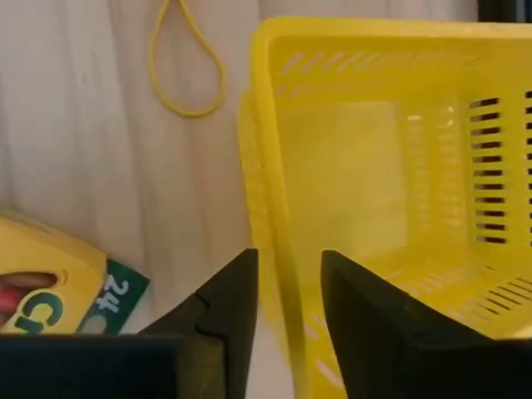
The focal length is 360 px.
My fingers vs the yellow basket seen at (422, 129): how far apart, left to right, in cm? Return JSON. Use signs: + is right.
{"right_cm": 7.2}
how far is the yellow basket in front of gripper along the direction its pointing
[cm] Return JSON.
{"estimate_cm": 9.0}
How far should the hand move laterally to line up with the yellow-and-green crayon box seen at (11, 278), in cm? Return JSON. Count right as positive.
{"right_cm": -7.7}
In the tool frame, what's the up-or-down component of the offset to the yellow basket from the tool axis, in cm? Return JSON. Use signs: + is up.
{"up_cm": 2.6}
